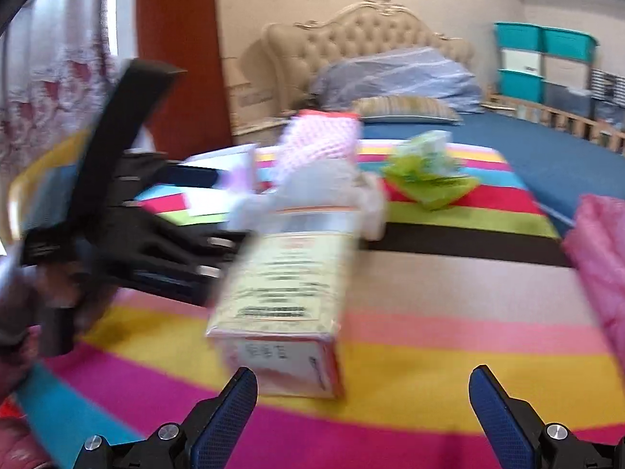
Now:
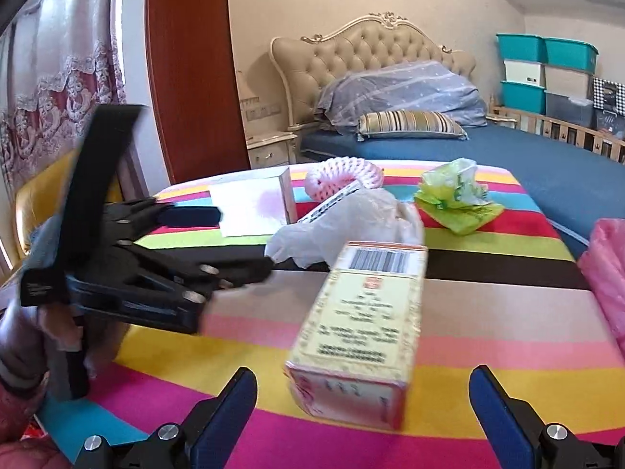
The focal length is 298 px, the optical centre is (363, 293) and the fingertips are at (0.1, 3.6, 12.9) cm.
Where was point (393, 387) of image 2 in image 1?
[318, 342]
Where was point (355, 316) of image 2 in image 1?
[282, 275]
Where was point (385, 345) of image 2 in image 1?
[308, 300]
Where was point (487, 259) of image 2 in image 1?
[458, 233]
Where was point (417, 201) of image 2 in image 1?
[387, 175]
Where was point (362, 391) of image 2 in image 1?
[288, 352]
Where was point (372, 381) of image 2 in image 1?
[295, 338]
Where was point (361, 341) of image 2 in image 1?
[285, 298]
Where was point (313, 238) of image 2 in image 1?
[269, 208]
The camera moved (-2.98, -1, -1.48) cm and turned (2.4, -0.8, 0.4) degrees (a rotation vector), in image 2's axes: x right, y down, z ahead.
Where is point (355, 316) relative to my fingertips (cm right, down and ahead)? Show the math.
Same point in image 1: (282, 275)
Lens distortion: small
Corrected for the turn = (282, 275) rotated by (-2.4, 0.8, -0.4) degrees = (286, 288)
Shift in x = 286 - 355 = -69 px
Pixels from centre = 286 - 363 = -77 px
Depth = (focal length × move right - pixels from centre × move ahead) / shift = (298 × (-2.98) - (-77) × (-1.48)) / (-69) = (-888.04 - 113.96) / (-69) = -1002 / (-69) = 14.5 cm
Right of the camera = (x - centre x) × depth / focal length = (355 - 363) × 14.5 / 298 = -0.4 cm
Down from the camera = (y - centre y) × depth / focal length = (316 - 293) × 14.5 / 298 = 1.1 cm
Offset = (right, down, depth) - fingertips = (-0.4, 1.1, 14.5) - (0.1, 3.6, 12.9) = (-0.5, -2.5, 1.6) cm
Between the fingers? no
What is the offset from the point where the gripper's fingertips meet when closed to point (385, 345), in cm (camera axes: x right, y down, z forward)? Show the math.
Same point in image 1: (308, 300)
Lens distortion: small
Corrected for the turn = (308, 300) rotated by (-2.4, 0.8, -0.4) degrees = (312, 313)
Shift in x = 312 - 385 = -73 px
Pixels from centre = 312 - 363 = -51 px
Depth = (focal length × move right - pixels from centre × move ahead) / shift = (298 × (-2.98) - (-51) × (-1.48)) / (-73) = (-888.04 - 75.48) / (-73) = -963.52 / (-73) = 13.2 cm
Right of the camera = (x - centre x) × depth / focal length = (385 - 363) × 13.2 / 298 = 1.0 cm
Down from the camera = (y - centre y) × depth / focal length = (345 - 293) × 13.2 / 298 = 2.3 cm
Offset = (right, down, depth) - fingertips = (1.0, 2.3, 13.2) - (0.1, 3.6, 12.9) = (0.9, -1.3, 0.3) cm
Between the fingers? maybe
